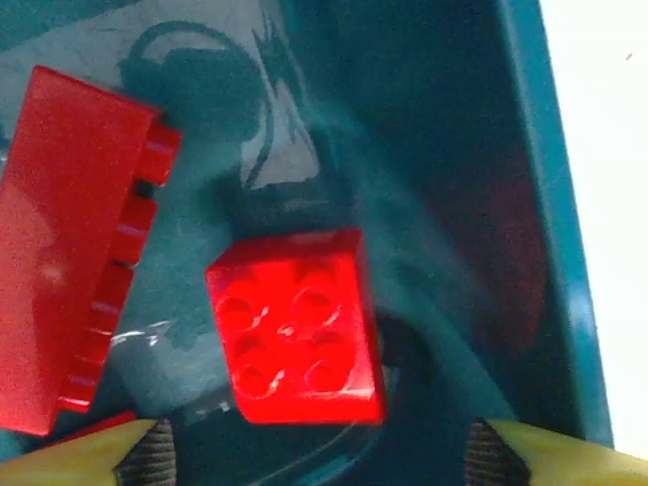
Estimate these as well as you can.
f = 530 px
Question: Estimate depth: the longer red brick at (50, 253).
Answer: 0.087 m

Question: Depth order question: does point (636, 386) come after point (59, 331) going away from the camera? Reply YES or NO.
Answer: YES

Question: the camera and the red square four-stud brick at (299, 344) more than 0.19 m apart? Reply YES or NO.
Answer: NO

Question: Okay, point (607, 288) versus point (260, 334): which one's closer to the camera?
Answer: point (260, 334)

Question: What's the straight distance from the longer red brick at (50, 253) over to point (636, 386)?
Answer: 0.178 m

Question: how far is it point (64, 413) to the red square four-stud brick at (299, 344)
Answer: 0.063 m

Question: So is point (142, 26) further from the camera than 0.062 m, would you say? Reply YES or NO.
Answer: YES

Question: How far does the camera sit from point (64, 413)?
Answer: 0.125 m

